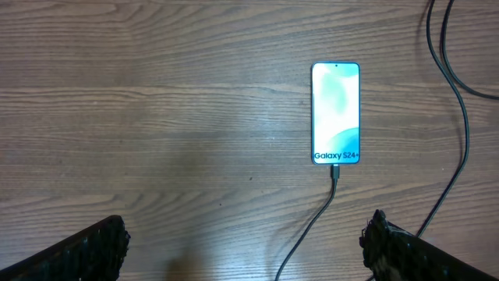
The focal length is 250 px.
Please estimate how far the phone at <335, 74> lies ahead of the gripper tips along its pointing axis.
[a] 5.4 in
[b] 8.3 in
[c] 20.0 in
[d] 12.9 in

[d]

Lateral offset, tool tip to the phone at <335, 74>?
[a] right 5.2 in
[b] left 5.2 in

[a]

